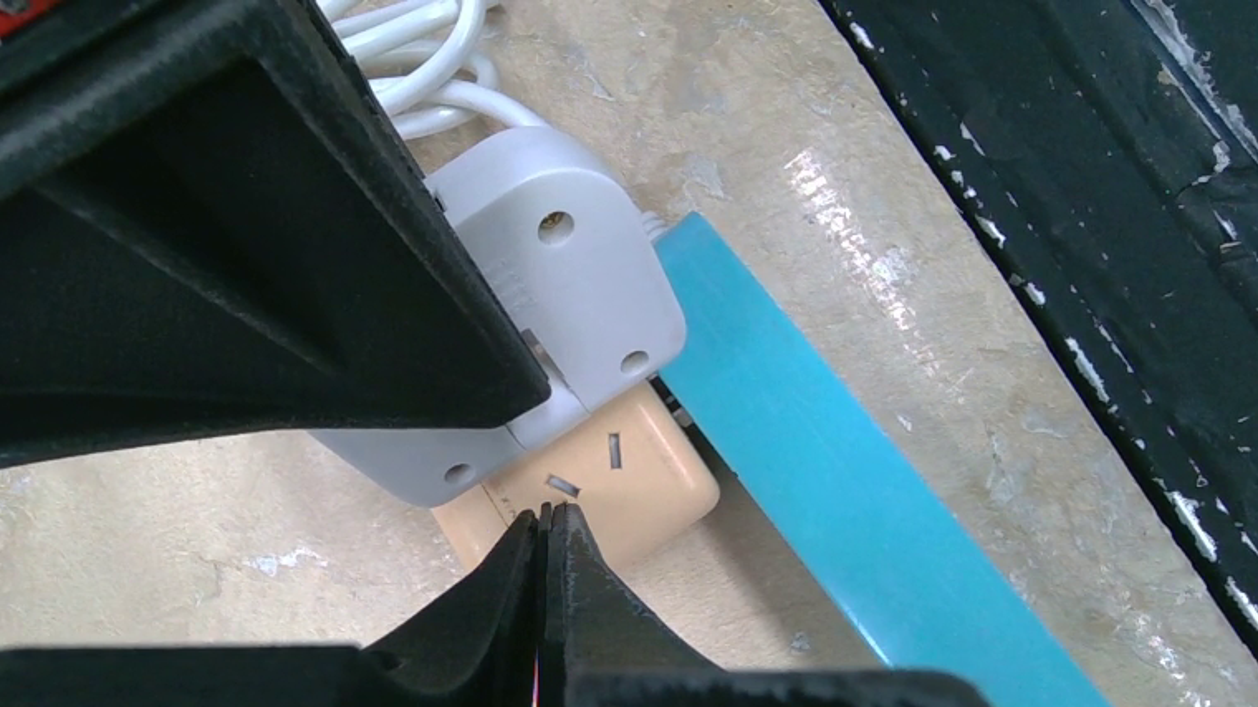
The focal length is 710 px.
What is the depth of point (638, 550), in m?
0.156
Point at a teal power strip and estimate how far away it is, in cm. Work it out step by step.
Position in the image: (917, 588)
Edge pixels: (826, 592), (938, 499)
Size in pixels = √((938 - 826)² + (592 - 499)²) = 146 px
Real size ≈ 3.1 cm
Depth = focal length · real size / size in pixels = 710 · 3.1 / 146 = 15.1 cm
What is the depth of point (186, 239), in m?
0.074
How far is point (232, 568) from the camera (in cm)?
23.1
